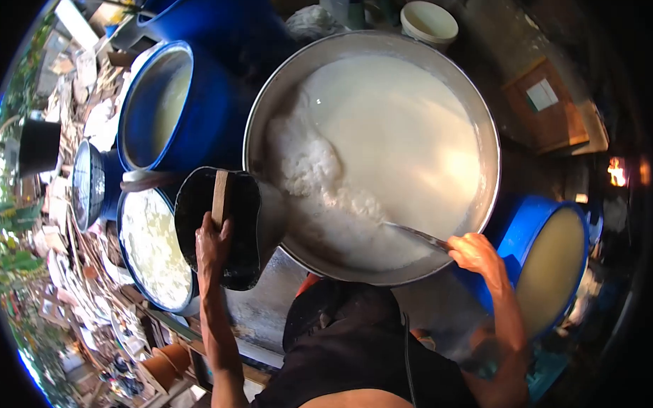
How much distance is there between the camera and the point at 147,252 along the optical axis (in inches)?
25.24

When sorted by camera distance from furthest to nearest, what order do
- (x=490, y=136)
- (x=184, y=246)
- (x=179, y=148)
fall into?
1. (x=179, y=148)
2. (x=490, y=136)
3. (x=184, y=246)

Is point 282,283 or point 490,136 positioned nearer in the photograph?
point 490,136

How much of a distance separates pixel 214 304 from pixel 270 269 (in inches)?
47.21

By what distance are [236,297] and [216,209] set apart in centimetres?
147.8

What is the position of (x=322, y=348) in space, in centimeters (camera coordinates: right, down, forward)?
(-0.3, 24.6, 30.8)

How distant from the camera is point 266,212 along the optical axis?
1.484 ft

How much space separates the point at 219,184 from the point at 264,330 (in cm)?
165.6

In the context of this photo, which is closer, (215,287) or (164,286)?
(215,287)

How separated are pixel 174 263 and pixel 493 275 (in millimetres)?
935

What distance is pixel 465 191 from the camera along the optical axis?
0.649 m

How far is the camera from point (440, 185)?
668 millimetres

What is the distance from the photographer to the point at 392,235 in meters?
0.693

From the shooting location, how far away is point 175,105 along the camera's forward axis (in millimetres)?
758

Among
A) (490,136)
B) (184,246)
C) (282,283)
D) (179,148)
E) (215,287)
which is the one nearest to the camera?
(215,287)

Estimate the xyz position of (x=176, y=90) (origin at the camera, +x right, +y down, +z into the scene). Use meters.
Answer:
(-0.711, -0.552, 0.740)

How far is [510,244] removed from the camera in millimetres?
529

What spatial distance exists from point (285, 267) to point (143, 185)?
1151 millimetres

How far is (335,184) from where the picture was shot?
0.705 m

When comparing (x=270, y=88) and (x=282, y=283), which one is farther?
(x=282, y=283)

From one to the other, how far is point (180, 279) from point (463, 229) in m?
1.026

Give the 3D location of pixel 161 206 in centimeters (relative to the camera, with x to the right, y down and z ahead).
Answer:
(-58.2, 0.8, 59.9)

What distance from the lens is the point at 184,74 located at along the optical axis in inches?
28.50
